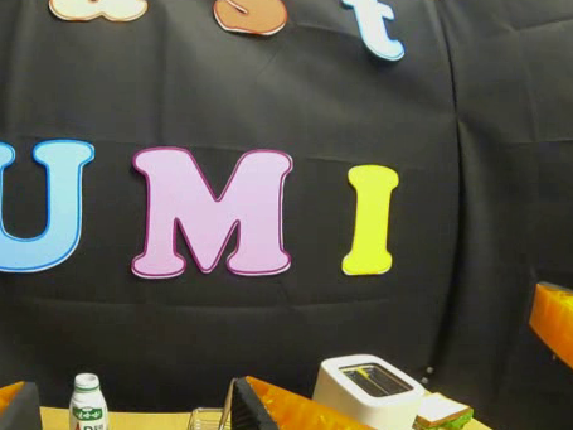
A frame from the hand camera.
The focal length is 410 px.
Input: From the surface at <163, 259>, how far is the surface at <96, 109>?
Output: Straight line: 40.2 centimetres.
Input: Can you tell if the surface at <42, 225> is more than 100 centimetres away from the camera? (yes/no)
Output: No.
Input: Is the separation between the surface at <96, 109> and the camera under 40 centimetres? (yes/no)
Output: No.
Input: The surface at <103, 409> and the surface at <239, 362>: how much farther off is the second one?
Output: Something like 36.7 centimetres.
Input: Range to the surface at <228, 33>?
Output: Maybe 89.5 centimetres.
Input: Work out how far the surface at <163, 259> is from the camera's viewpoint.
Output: Somewhere near 82.5 centimetres.
